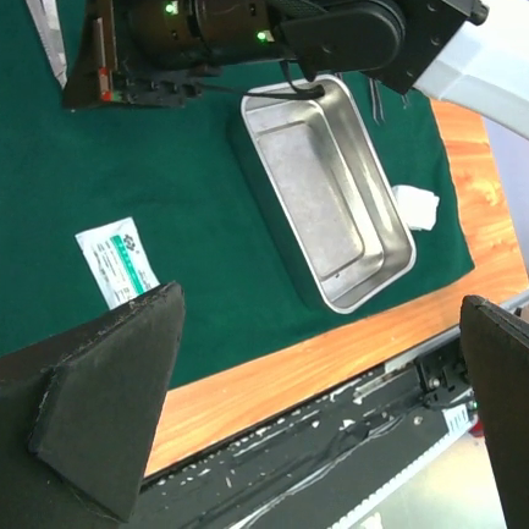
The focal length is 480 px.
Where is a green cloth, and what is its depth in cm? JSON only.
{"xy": [38, 174], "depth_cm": 36.1}
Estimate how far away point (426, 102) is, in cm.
71.3
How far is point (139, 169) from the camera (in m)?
0.414
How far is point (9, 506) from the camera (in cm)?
7.1
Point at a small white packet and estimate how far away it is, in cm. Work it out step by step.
Position in the image: (111, 248)
Edge pixels: (92, 272), (143, 248)
Apparent span = √((143 - 92)² + (272 - 248)²) = 56 px
Physical span ≈ 4.5 cm
Distance = focal length × physical span / apparent span = 480 × 4.5 / 56 = 38.6 cm
